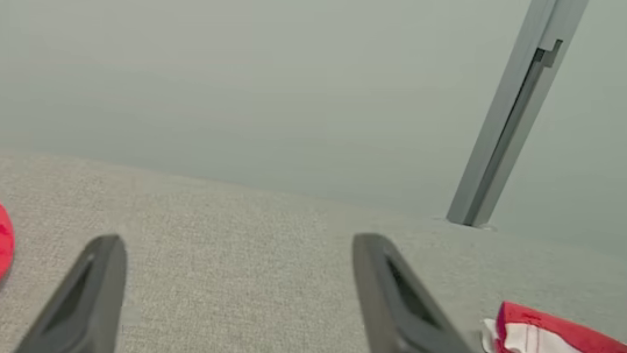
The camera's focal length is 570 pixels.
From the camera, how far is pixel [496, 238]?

About 0.496 m

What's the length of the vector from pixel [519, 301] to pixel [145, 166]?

About 0.522 m

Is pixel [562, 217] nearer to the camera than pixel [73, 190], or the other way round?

Pixel [73, 190]

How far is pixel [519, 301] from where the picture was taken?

About 0.388 m

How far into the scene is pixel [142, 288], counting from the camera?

About 0.308 m

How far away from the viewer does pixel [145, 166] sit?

About 0.753 m

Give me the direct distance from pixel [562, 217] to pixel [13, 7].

About 0.783 m

